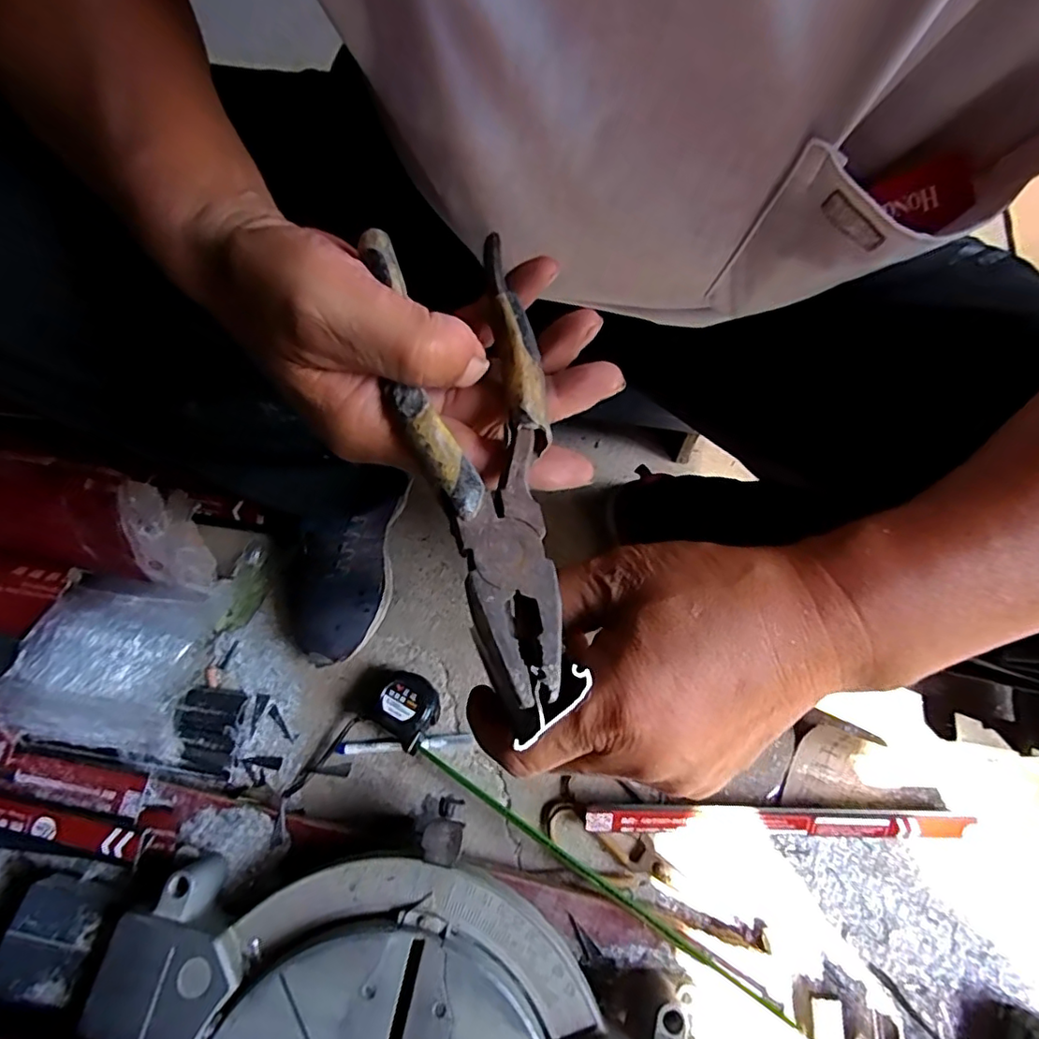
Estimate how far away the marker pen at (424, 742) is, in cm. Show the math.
Edges: (335, 749), (474, 740)
Physical size across the view ≈ 14.4 cm
Size in the image = sqrt((474 - 335)^2 + (749 - 740)^2) = 139 px
Focal length ≈ 590 px
Distance from the camera = focal length * physical size / size in the image = 590 * 14.4 / 139 = 61.1 cm
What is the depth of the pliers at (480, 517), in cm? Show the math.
Edges: (371, 229), (543, 714)
Physical size across the view ≈ 18.8 cm
Size in the image = sqrt((543 - 371)^2 + (714 - 229)^2) = 515 px
Distance from the camera = focal length * physical size / size in the image = 590 * 18.8 / 515 = 21.5 cm
